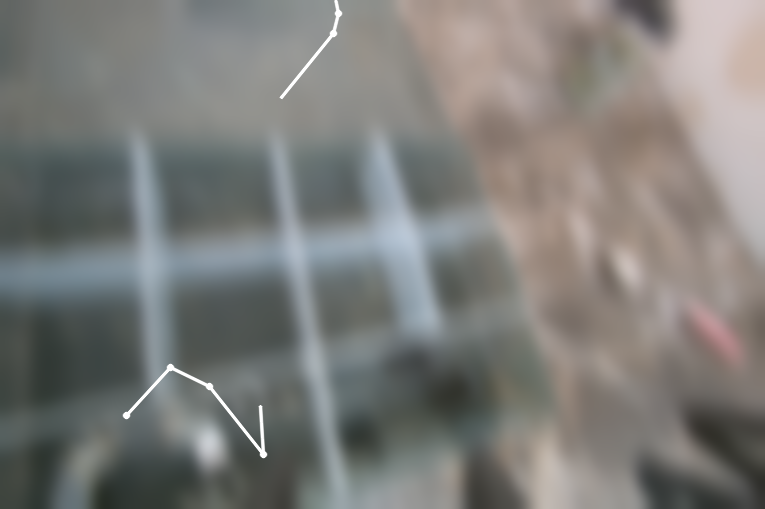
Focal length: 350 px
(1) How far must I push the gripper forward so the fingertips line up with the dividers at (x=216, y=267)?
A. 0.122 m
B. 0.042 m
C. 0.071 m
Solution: A
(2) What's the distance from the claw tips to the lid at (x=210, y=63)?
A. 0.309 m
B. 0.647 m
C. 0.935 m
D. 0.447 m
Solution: A
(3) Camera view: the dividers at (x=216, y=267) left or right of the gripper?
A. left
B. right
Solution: A
